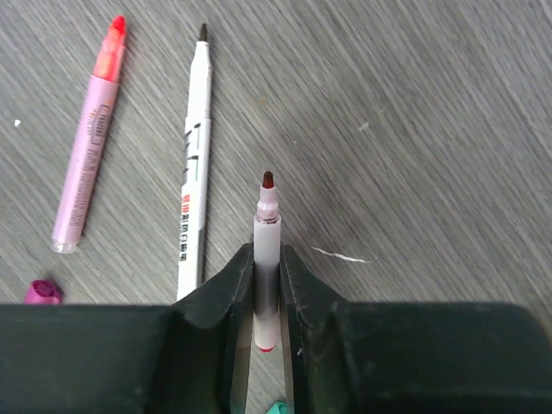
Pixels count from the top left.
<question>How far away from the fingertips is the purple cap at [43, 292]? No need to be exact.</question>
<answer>About 11cm straight-line.</answer>
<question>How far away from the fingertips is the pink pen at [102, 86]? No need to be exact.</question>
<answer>About 10cm straight-line.</answer>
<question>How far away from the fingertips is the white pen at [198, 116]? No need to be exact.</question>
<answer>About 6cm straight-line.</answer>
